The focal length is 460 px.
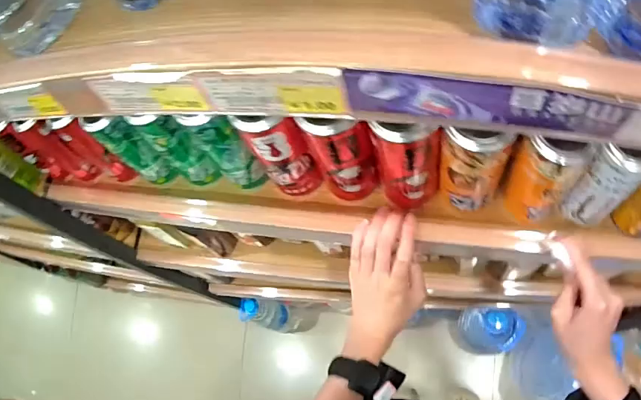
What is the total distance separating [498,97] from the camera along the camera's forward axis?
0.175 m

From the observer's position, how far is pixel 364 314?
0.444 metres

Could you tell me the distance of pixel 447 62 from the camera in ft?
0.541

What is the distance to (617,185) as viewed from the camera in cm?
30.1

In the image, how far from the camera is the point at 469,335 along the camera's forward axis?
3.565 ft

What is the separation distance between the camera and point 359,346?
0.447 m

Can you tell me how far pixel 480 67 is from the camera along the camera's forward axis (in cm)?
16.3

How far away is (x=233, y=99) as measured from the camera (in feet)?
0.701

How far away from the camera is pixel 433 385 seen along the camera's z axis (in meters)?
1.278
